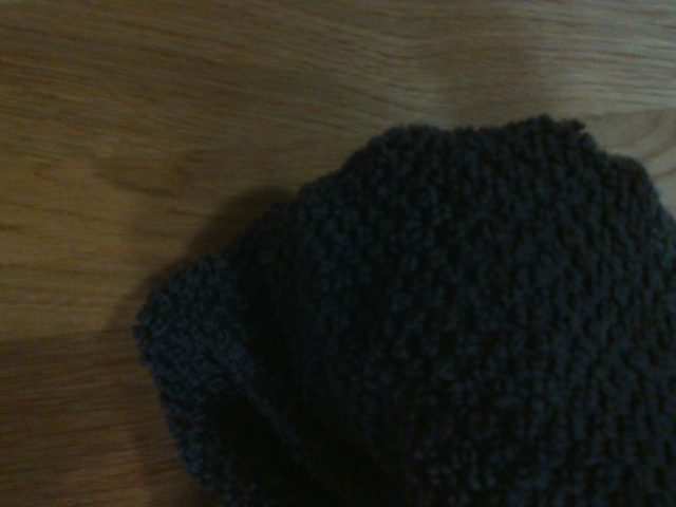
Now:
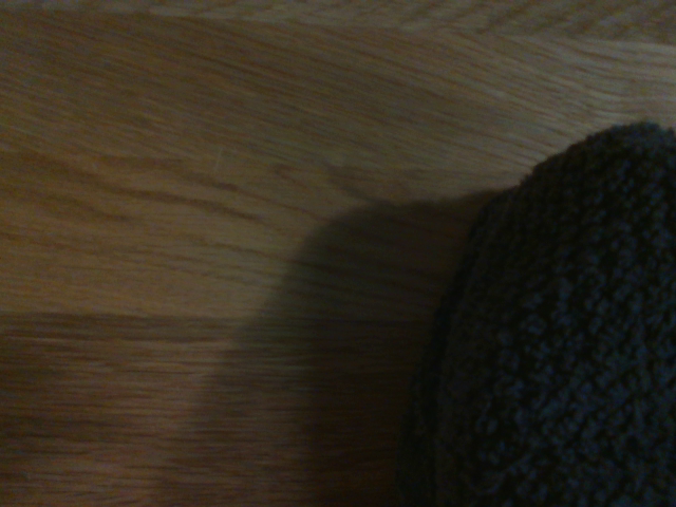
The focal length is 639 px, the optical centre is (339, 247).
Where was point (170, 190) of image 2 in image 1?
out of view
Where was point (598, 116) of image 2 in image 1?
[398, 66]
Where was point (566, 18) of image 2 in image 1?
out of view
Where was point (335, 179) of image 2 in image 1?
[104, 172]
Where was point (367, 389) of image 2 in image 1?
[153, 400]
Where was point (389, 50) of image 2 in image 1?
[156, 17]
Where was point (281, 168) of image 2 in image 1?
[41, 167]
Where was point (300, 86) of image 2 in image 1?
[56, 71]
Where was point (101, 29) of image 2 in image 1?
out of view
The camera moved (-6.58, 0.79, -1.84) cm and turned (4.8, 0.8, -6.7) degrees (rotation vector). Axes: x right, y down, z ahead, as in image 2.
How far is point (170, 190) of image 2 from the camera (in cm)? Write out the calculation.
Same point in image 1: out of view, so can't triangulate
Estimated depth ≈ 19.6 cm
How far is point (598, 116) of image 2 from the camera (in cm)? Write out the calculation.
Same point in image 1: (398, 66)
Lens distortion: small
Corrected for the turn = (398, 66) rotated by (-4.8, -0.8, 6.7) degrees = (405, 130)
Parallax in x = 405 − 598 = -193 px
Pixels from centre = 405 − 339 = 66 px
Depth = (focal length × move right − pixels from centre × move ahead) ÷ parallax = (639 × (-6.58) − 66 × (-1.84)) ÷ (-193) = (-4204.62 − (-121.44)) ÷ (-193) = -4083.18 ÷ (-193) = 21.2 cm
